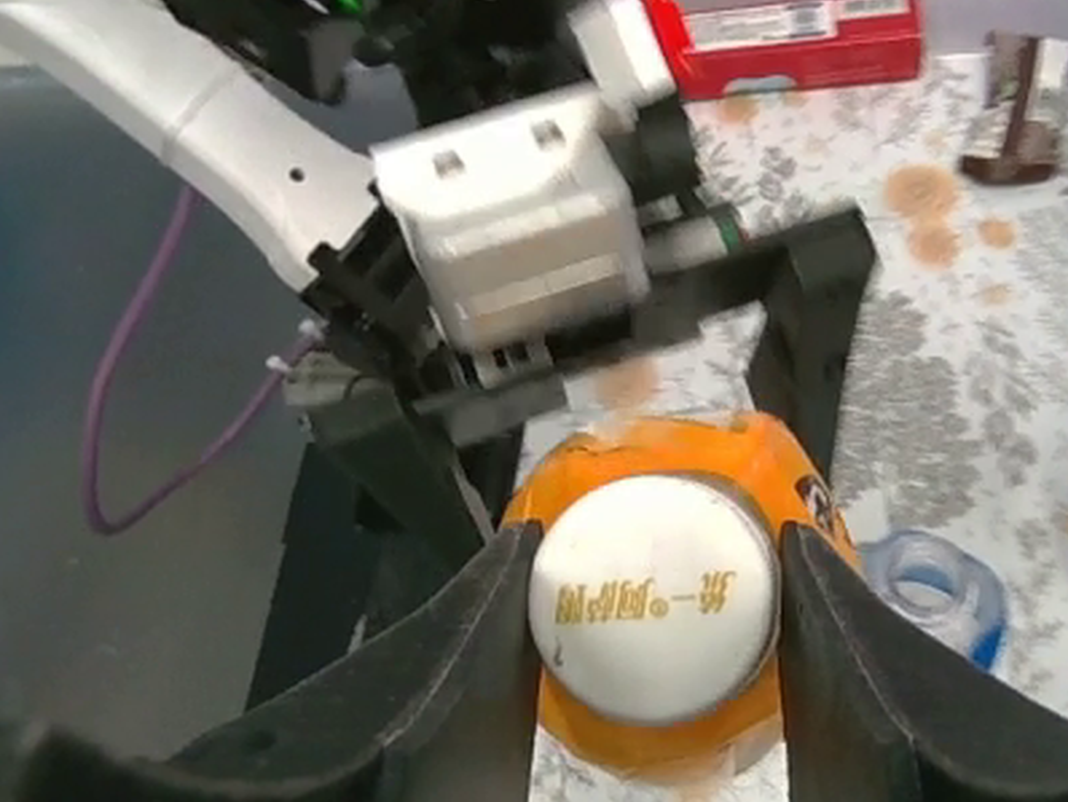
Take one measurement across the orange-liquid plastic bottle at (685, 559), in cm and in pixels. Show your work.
Actual size ≈ 5.0 cm
Edges: (661, 421), (722, 772)
Apparent size = √((722 - 661)² + (772 - 421)²) = 356 px
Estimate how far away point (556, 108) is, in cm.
21.0
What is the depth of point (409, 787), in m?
0.069
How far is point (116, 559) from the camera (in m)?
0.609
